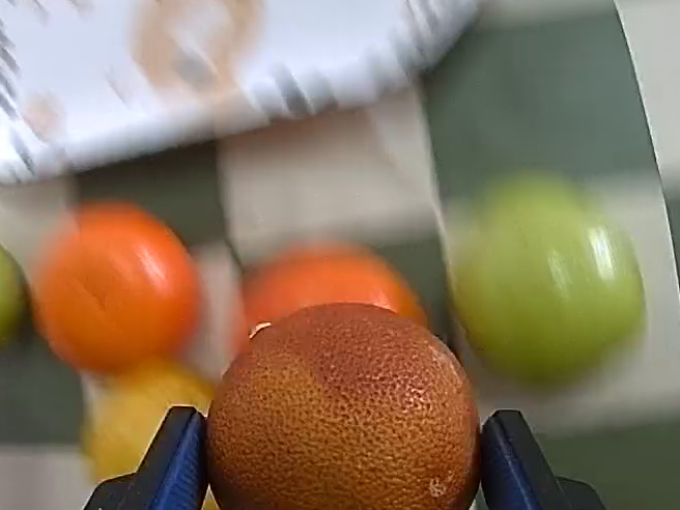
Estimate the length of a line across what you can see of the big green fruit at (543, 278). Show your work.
Physical span ≈ 5.5 cm
Edges: (457, 321), (628, 236)
Span in the image = sqrt((628 - 457)^2 + (321 - 236)^2) = 191 px
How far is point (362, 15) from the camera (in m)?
0.223
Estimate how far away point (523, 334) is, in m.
0.167
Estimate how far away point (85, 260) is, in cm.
20.4
